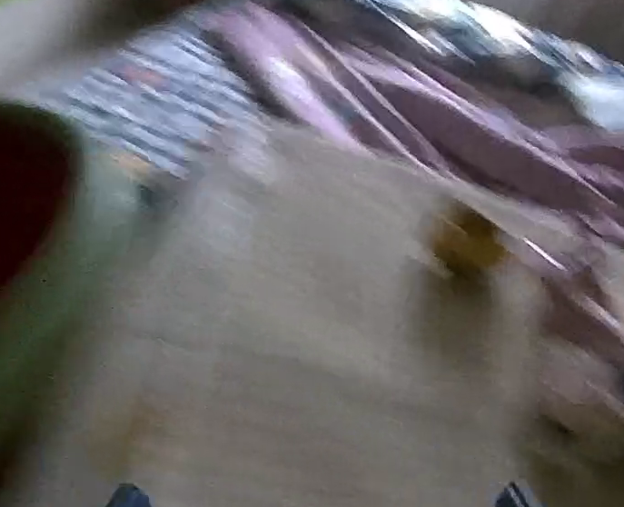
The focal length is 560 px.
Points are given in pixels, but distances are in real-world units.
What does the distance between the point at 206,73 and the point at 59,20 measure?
1.271 m

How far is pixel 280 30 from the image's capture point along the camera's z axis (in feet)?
4.669

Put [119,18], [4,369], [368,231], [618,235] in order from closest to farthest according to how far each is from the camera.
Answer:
[4,369], [368,231], [618,235], [119,18]

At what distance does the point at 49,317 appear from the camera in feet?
0.537

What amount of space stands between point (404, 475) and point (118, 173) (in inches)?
7.14

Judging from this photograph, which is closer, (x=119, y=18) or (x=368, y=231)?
(x=368, y=231)

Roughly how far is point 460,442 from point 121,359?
6.31 inches

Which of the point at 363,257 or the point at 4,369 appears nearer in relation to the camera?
the point at 4,369

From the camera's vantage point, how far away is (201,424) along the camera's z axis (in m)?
0.218

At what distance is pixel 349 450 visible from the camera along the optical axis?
228 millimetres

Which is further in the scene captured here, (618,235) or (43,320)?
(618,235)

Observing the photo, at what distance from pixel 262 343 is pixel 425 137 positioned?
1028 millimetres

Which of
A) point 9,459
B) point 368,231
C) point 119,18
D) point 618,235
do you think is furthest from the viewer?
point 119,18

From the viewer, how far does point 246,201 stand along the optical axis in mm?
340

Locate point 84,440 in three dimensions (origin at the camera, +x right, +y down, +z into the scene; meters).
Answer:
(-0.090, 0.070, 0.198)

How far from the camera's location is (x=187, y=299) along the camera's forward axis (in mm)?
268

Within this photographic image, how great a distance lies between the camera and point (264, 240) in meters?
0.318

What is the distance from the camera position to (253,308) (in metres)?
0.275

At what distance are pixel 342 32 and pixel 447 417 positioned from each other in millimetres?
1452

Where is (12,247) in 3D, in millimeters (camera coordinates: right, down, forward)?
(-170, -9, 287)

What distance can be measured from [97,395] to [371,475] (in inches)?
4.73

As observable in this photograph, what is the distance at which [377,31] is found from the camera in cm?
151.1

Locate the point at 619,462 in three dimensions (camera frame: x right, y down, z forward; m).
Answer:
(0.172, 0.111, 0.262)
